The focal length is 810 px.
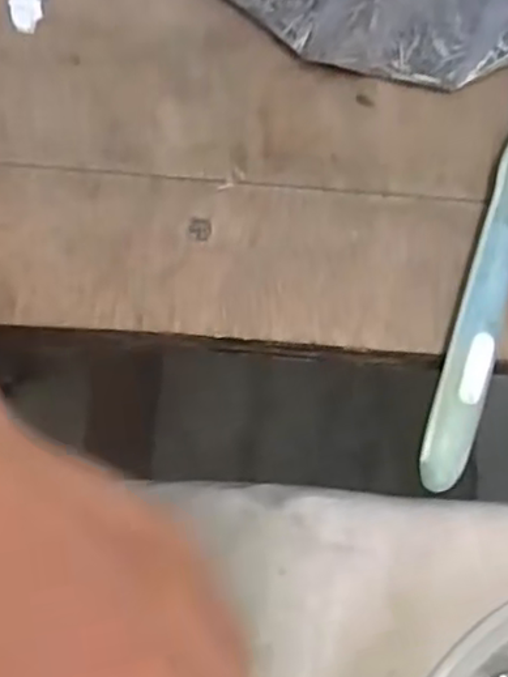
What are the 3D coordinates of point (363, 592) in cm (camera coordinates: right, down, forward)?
(3.4, 8.0, 24.8)

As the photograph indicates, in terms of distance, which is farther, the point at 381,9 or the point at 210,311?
the point at 381,9

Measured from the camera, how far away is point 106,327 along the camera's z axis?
24.1cm

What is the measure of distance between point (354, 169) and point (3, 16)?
126 mm

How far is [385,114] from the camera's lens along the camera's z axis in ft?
0.891

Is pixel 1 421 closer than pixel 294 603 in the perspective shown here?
Yes

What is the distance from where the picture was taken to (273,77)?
27.5 cm

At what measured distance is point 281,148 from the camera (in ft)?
0.867

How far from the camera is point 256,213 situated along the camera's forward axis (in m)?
0.256

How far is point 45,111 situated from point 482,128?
14.0cm

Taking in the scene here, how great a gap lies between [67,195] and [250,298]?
0.216ft

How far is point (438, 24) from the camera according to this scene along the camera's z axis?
0.884 feet

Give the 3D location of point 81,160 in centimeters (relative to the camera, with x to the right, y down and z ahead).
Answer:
(-5.4, -5.5, 26.0)

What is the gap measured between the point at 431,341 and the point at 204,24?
5.14 inches

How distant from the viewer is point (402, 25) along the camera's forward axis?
271 mm

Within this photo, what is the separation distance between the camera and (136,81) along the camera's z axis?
27.2 centimetres

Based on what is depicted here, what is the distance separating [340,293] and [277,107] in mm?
66

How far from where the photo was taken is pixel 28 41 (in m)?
0.275

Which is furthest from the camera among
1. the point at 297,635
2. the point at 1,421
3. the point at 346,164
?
the point at 346,164

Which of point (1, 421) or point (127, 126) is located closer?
point (1, 421)

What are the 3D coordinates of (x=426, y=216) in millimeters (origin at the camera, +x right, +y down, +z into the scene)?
(53, -37, 259)

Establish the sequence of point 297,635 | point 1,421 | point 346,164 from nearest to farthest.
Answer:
1. point 1,421
2. point 297,635
3. point 346,164
